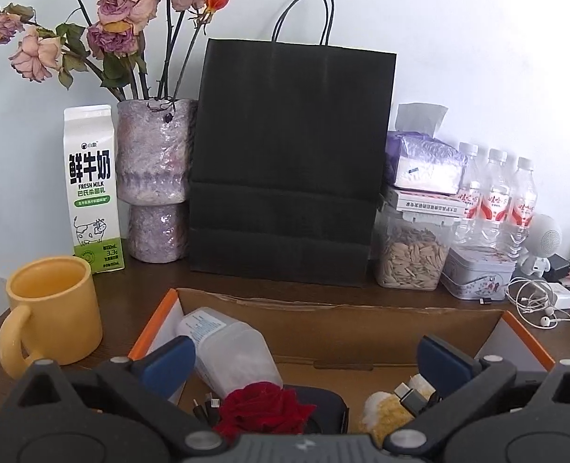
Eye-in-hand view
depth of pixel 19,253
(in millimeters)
626 millimeters

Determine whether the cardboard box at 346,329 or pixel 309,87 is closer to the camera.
the cardboard box at 346,329

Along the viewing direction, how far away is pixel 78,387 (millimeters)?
76 millimeters

